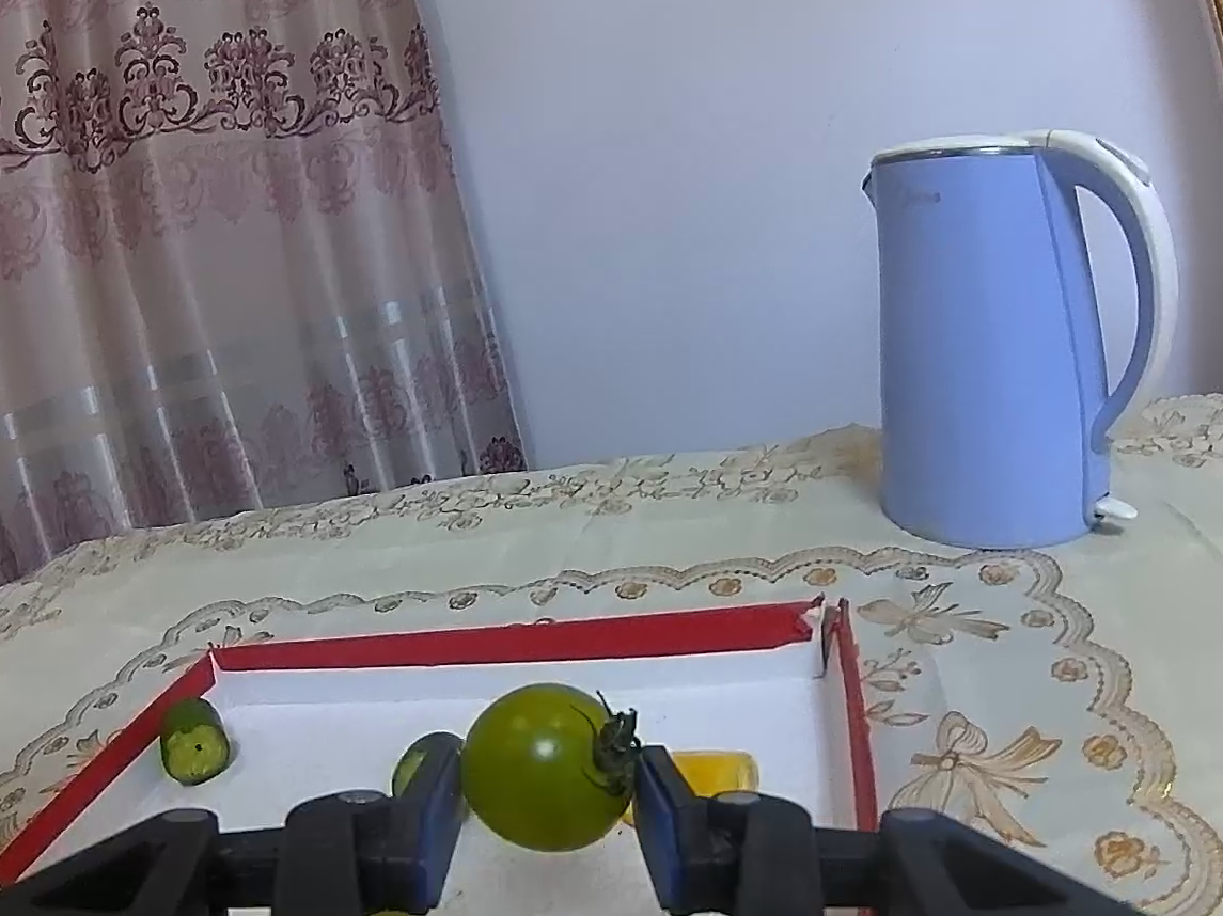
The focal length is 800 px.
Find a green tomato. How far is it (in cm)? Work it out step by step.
Location: (545, 784)
Edge pixels: (549, 682), (549, 852)
Apparent size = 852 − 682 = 170 px
Real size ≈ 3.0 cm
Distance from the camera = focal length × real size / apparent size = 800 × 3.0 / 170 = 14.1 cm
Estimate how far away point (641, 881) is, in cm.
24.6
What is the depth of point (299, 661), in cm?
39.2
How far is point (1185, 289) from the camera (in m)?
0.671
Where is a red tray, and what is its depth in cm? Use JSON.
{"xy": [860, 746], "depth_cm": 24.1}
